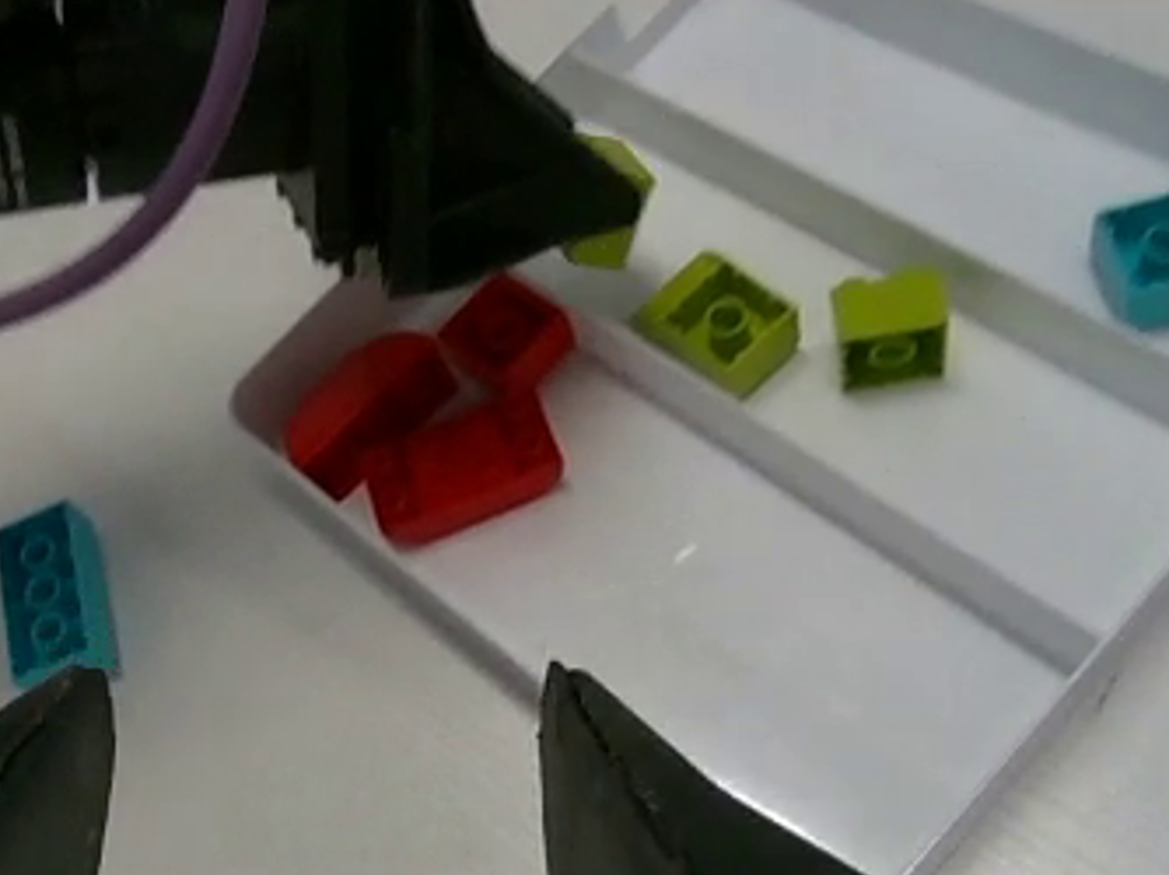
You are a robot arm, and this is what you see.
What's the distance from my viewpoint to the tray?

Roughly 40.4 cm

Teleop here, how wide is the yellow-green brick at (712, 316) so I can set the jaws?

Roughly 4.5 cm

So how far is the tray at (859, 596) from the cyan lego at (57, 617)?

Roughly 26.2 cm

